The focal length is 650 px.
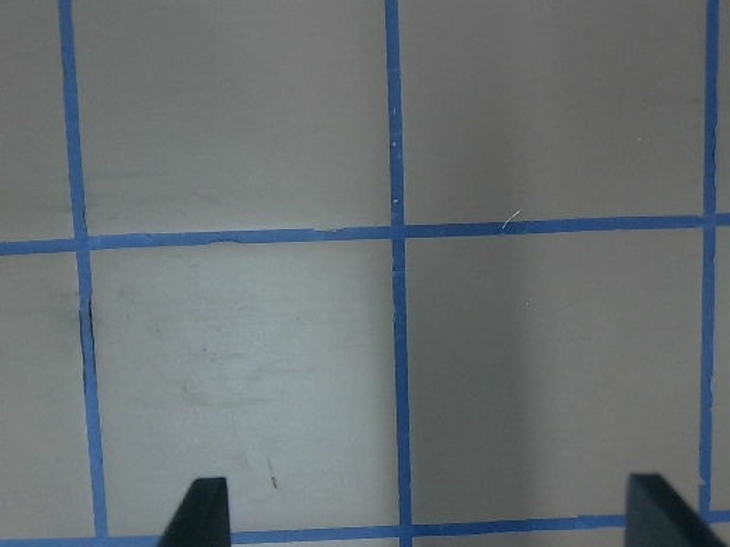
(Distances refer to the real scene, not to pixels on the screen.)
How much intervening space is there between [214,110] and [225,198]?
6.7 centimetres

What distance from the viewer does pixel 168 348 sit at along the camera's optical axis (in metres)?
0.51

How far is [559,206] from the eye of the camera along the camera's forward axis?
49.6 cm

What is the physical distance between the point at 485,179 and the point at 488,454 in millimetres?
217

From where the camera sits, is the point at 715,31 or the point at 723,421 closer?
the point at 715,31

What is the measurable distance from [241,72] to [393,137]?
0.12 m

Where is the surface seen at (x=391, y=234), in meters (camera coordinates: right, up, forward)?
(0.021, 0.030, 0.498)

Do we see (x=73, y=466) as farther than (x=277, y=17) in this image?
Yes

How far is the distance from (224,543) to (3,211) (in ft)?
1.44

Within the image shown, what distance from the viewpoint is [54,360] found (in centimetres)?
50.8

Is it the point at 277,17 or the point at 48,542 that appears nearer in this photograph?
the point at 277,17

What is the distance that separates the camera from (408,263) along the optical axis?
0.50 meters

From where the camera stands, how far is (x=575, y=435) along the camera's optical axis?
517mm

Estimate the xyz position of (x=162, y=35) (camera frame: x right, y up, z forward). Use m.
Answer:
(-0.150, 0.177, 0.480)

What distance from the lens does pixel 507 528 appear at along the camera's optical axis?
1.723 ft

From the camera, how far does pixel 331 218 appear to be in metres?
0.50

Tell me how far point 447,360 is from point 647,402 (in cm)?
16.2

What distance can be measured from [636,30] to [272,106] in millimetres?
280

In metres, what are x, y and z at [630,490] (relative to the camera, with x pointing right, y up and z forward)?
(0.059, -0.048, 0.144)

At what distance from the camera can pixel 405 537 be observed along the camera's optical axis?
0.53m

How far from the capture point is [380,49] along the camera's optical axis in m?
0.48
